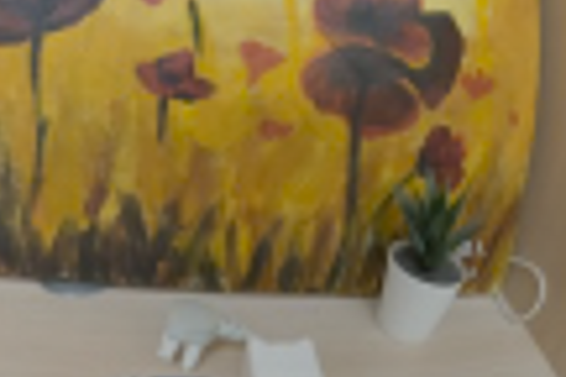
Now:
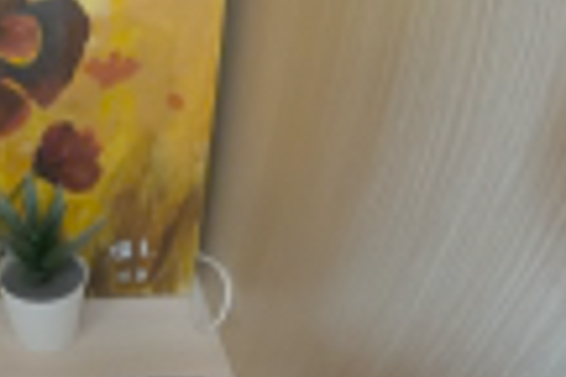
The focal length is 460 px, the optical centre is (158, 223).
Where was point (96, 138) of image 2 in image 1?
[463, 144]
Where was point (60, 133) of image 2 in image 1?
[439, 136]
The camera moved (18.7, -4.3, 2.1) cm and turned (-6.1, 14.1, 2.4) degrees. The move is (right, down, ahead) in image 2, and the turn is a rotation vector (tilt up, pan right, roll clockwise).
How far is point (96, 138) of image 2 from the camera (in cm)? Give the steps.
Match in image 1: (463, 144)
Lens distortion: too large to triangulate
Estimated depth ≈ 29.3 cm
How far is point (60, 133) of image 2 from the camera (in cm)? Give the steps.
Match in image 1: (439, 136)
Lens distortion: too large to triangulate
Estimated depth ≈ 28.7 cm
